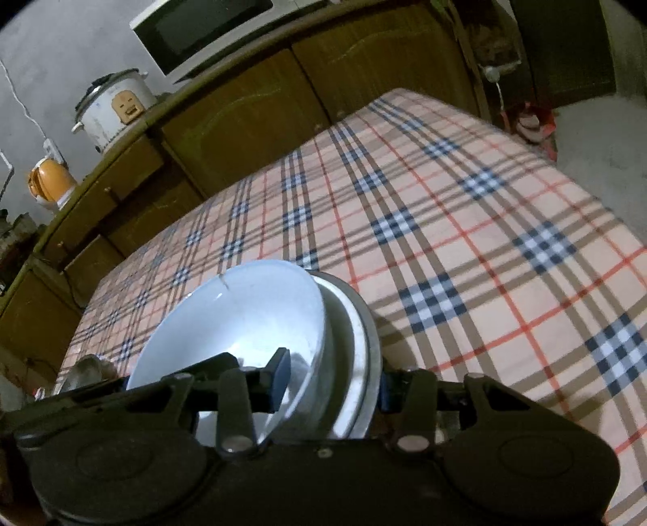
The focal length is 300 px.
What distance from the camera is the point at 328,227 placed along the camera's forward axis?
32.2 cm

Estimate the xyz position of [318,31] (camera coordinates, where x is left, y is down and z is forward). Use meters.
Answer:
(0.013, -0.534, 0.472)

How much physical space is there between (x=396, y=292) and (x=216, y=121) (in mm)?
616

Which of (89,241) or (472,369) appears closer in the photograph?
(472,369)

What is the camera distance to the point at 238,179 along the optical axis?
702 mm

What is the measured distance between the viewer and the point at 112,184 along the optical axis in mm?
635

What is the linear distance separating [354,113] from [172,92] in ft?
2.685

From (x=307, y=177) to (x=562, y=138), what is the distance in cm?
118.2

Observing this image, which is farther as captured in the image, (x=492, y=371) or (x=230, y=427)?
(x=492, y=371)

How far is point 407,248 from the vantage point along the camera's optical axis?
247 millimetres

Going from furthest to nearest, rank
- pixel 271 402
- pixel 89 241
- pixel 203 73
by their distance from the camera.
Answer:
pixel 89 241
pixel 203 73
pixel 271 402

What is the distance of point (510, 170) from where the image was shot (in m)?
0.241

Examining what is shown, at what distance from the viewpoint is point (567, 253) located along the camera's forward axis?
165mm

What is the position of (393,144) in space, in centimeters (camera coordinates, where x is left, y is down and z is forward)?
(-9.6, -19.5, 38.2)

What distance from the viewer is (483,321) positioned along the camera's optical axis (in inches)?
6.85

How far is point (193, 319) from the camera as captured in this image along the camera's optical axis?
17.3 cm

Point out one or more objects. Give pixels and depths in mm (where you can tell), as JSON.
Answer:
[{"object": "microwave", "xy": [201, 28]}, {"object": "floor", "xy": [598, 134]}, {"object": "rice cooker", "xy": [113, 105], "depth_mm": 623}, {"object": "orange kettle", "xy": [50, 182]}]

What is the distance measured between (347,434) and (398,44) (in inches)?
28.32
